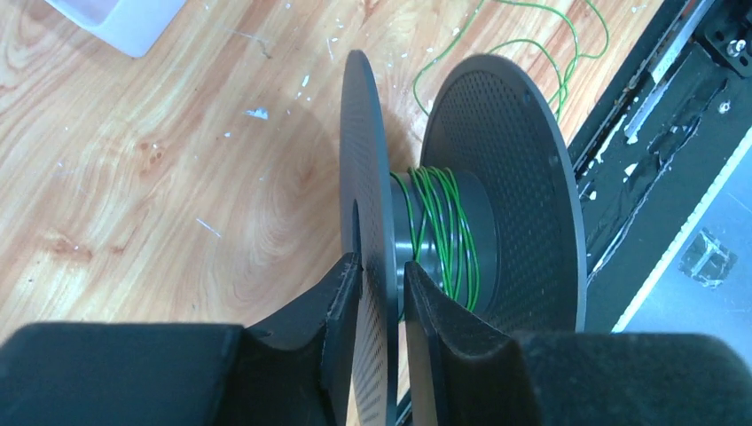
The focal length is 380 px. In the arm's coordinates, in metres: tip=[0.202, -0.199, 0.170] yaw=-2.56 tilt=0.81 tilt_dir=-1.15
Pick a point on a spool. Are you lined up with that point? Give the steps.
Spool: pixel (492, 139)
Where the gripper would land if lowered straight down: (380, 264)
Error right in the picture: about 0.051 m
Error up in the picture: about 0.052 m
Picture right, in the arm's axes = (cos(yaw), sin(yaw)) = (cos(-2.56), sin(-2.56)) = (-0.836, -0.549)
Picture up, in the arm's axes = (-sin(yaw), cos(yaw)) = (0.549, -0.836)
Move = error right * picture right + error up * picture up = 0.051 * (-0.836, -0.549) + 0.052 * (0.549, -0.836) = (-0.014, -0.071) m
Goal = tip + move = (0.202, -0.199) + (-0.014, -0.071) = (0.188, -0.270) m
Distance to move = sqrt((-0.014)^2 + (-0.071)^2) = 0.072 m
Lined up (within 0.02 m)? 0.072 >= 0.02, so no
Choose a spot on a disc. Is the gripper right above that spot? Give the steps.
Disc: pixel (366, 226)
Where the gripper would land if lowered straight down: (380, 264)
Error right in the picture: about -0.006 m
Error up in the picture: about 0.016 m
Picture right, in the arm's axes = (cos(yaw), sin(yaw)) = (cos(-2.56), sin(-2.56)) = (-0.836, -0.549)
Picture up, in the arm's axes = (-sin(yaw), cos(yaw)) = (0.549, -0.836)
Move = error right * picture right + error up * picture up = -0.006 * (-0.836, -0.549) + 0.016 * (0.549, -0.836) = (0.014, -0.010) m
Goal = tip + move = (0.202, -0.199) + (0.014, -0.010) = (0.216, -0.209) m
Distance to move = sqrt(0.014^2 + (-0.010)^2) = 0.017 m
Lined up (within 0.02 m)? 0.017 < 0.02, so yes
